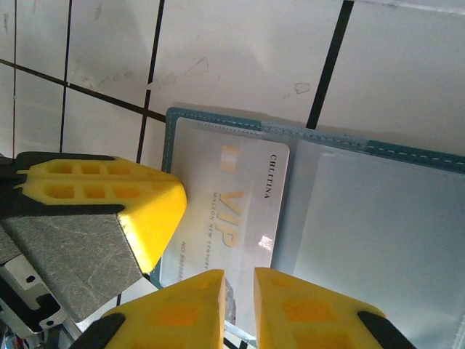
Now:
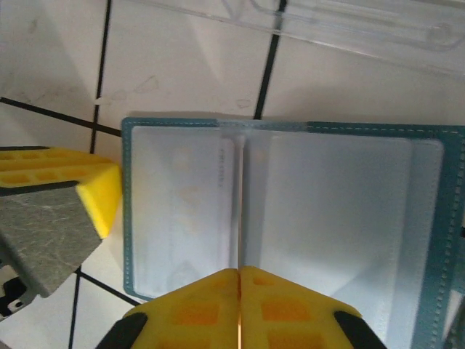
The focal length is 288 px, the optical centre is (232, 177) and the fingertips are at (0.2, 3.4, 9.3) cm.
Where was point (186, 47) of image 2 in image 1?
[240, 23]
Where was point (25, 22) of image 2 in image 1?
[91, 9]
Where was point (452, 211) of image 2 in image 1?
out of view
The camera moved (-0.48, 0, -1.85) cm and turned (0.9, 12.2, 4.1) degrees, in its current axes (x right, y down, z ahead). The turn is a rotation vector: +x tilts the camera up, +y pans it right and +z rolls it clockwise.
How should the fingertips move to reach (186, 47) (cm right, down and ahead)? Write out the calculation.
Same point in image 1: (240, 23)
Lens distortion: small
Without the rotation = (240, 23) rotated by (-0.9, -12.2, -4.1) degrees = (167, 28)
Disparity in x = 167 − 186 = -19 px
Pixels from centre = 167 − 232 = -65 px
Depth = (focal length × move right − pixels from centre × move ahead) / disparity = (288 × (-0.48) − (-65) × (-1.85)) / (-19) = (-138.24 − 120.25) / (-19) = -258.49 / (-19) = 13.6 cm
Right of the camera = (x − centre x) × depth / focal length = (186 − 232) × 13.6 / 288 = -2.2 cm
Down from the camera = (y − centre y) × depth / focal length = (47 − 177) × 13.6 / 288 = -6.1 cm
Offset = (right, down, depth) − fingertips = (-2.2, -6.1, 13.6) − (0.2, 3.4, 9.3) = (-2.4, -9.5, 4.3) cm
Between the fingers? no
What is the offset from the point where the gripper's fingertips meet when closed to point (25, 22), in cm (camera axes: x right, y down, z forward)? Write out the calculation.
Same point in image 1: (91, 9)
Lens distortion: small
Without the rotation = (91, 9) rotated by (-0.9, -12.2, -4.1) degrees = (-7, 5)
Disparity in x = -7 − 25 = -32 px
Pixels from centre = -7 − 232 = -239 px
Depth = (focal length × move right − pixels from centre × move ahead) / disparity = (288 × (-0.48) − (-239) × (-1.85)) / (-32) = (-138.24 − 442.15) / (-32) = -580.39 / (-32) = 18.1 cm
Right of the camera ≈ -13.2 cm
Down from the camera ≈ -9.9 cm
Offset = (right, down, depth) − fingertips = (-13.2, -9.9, 18.1) − (0.2, 3.4, 9.3) = (-13.4, -13.3, 8.8) cm
Between the fingers? no
